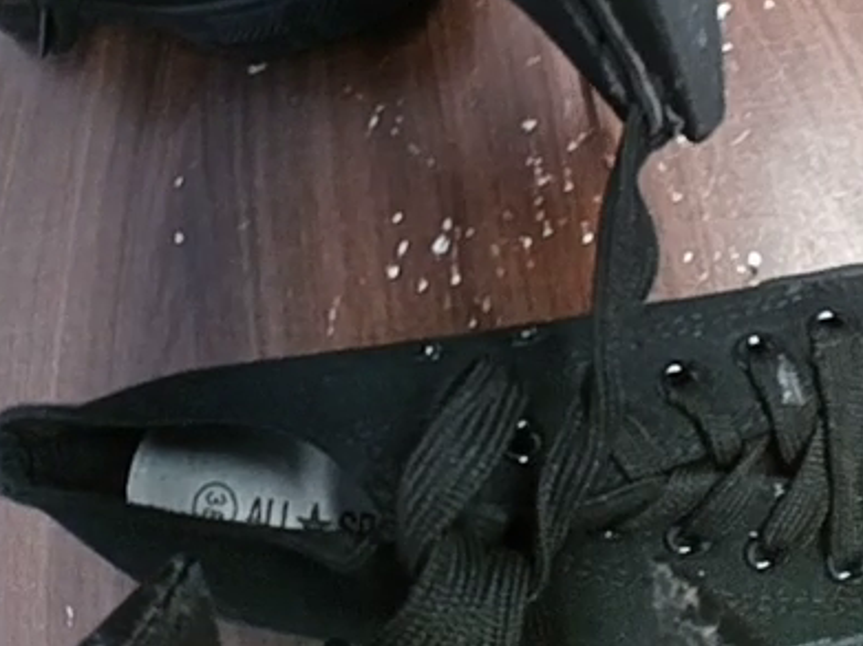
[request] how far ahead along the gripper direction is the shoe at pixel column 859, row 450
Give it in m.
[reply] It's 0.024 meters.
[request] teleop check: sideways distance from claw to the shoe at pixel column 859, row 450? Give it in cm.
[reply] 8.0 centimeters to the right, approximately.
